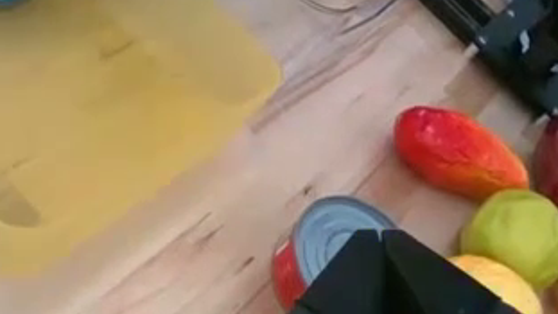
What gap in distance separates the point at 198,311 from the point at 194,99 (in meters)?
0.150

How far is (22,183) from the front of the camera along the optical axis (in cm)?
31.4

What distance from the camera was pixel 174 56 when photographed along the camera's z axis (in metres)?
0.408

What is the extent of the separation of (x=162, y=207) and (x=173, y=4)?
0.446 feet

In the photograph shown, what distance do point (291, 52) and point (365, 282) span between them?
413 mm

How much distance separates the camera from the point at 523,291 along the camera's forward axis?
1.129 feet

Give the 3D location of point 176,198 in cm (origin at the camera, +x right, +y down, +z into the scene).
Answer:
(-6.0, 2.4, 35.1)

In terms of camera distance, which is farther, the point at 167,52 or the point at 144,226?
the point at 167,52

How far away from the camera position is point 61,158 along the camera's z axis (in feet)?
1.091

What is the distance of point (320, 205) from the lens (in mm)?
357

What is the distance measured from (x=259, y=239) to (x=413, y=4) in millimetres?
377

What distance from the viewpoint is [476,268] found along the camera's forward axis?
35.2cm

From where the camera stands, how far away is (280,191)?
0.390m

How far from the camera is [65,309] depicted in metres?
0.288

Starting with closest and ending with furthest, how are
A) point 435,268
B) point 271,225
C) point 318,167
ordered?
point 435,268 < point 271,225 < point 318,167

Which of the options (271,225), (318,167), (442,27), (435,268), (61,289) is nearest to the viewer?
(435,268)

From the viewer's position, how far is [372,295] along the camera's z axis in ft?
0.250

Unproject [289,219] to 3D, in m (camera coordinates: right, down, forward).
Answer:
(0.008, 0.041, 0.379)

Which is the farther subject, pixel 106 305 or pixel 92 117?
pixel 92 117

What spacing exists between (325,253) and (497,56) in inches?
14.77

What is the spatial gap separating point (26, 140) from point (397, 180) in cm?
26.1

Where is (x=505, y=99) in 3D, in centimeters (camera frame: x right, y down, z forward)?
(24.2, -6.2, 60.0)
